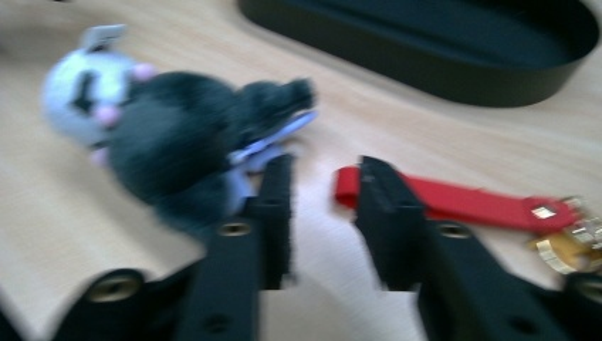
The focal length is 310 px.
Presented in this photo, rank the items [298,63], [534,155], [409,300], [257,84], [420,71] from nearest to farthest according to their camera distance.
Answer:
[409,300]
[257,84]
[534,155]
[420,71]
[298,63]

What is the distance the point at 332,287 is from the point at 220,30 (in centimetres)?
22.4

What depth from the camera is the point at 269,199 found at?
0.257ft

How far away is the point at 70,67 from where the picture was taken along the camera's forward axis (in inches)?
5.49

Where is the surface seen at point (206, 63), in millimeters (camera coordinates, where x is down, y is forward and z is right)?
(-80, 230, -70)

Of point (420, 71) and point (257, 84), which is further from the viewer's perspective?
point (420, 71)

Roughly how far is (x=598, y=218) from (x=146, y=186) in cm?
20.9

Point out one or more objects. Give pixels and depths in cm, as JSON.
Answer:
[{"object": "plush toy", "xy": [178, 134], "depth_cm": 12.1}, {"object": "red strap", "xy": [453, 203], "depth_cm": 13.9}, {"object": "small figure charm", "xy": [568, 246], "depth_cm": 13.5}]

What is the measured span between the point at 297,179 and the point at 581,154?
0.532 feet

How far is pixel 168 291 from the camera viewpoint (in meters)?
0.064

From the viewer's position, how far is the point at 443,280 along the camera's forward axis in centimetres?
6.0

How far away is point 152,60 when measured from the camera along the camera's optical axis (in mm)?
233

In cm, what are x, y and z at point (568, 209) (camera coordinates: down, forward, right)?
(1.8, 13.8, 12.1)

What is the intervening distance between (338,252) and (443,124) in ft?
0.355

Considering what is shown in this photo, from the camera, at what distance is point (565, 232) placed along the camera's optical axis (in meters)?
0.135

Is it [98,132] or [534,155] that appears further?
[534,155]

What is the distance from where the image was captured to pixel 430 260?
67 millimetres

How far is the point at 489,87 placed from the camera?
0.185 m
